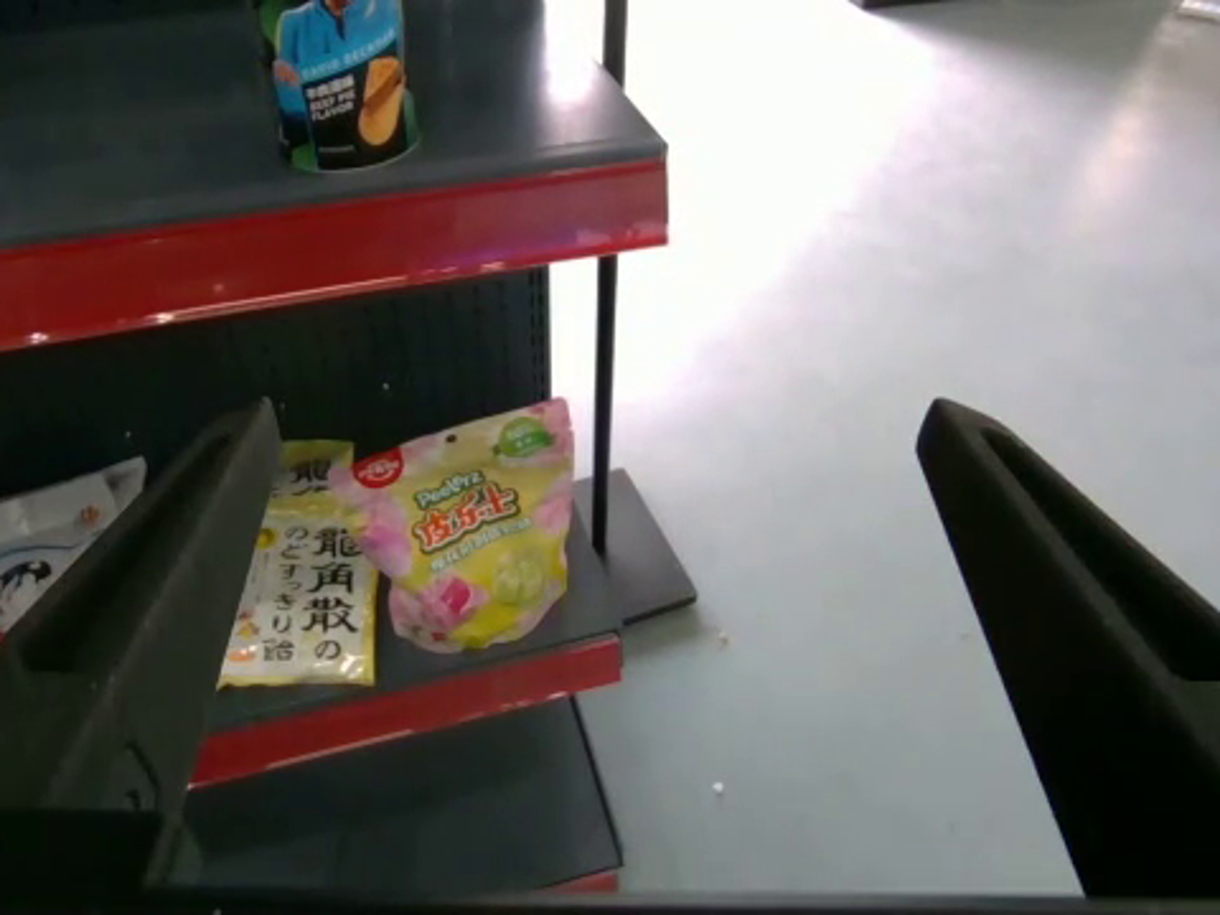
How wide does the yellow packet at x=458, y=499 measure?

155 millimeters

